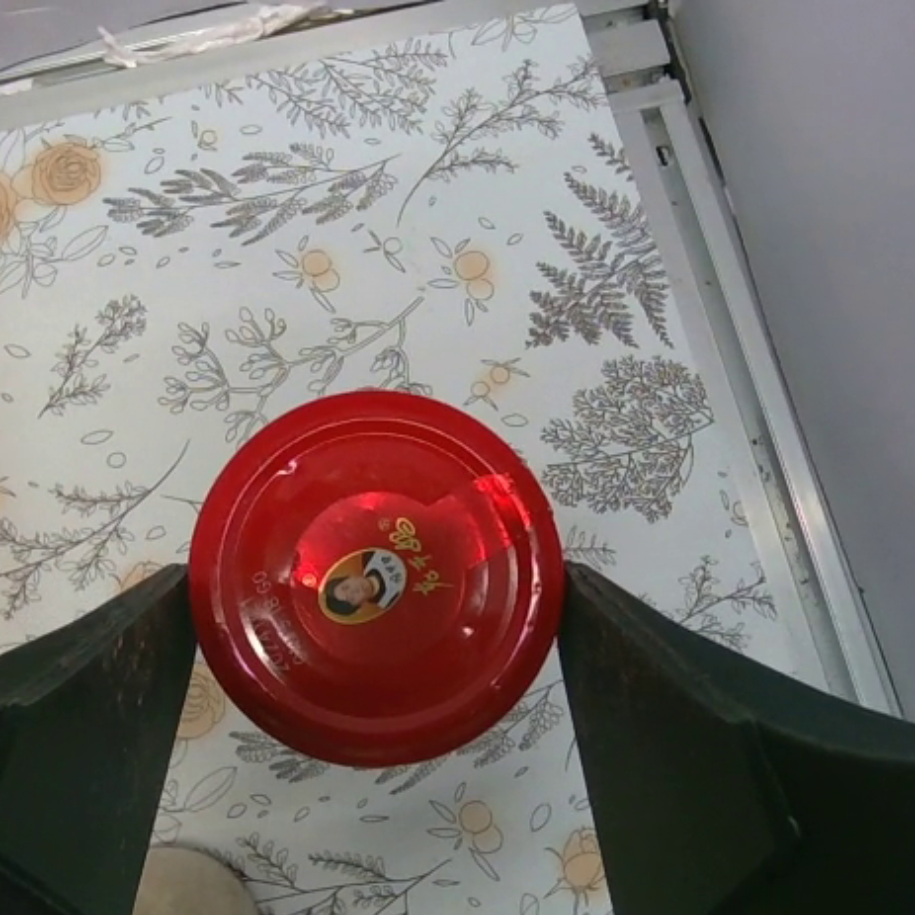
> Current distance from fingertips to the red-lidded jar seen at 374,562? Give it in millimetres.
roughly 19 millimetres
